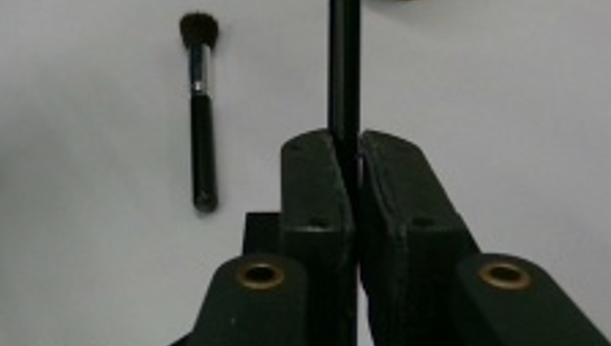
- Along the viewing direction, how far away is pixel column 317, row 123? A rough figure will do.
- 0.30 metres
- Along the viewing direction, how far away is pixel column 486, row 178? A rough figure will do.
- 0.26 metres
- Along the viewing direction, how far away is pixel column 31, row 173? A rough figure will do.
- 0.32 metres
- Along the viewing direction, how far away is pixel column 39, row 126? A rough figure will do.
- 0.35 metres
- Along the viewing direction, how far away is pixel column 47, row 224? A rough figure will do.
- 0.29 metres
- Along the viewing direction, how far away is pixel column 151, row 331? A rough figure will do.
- 0.24 metres
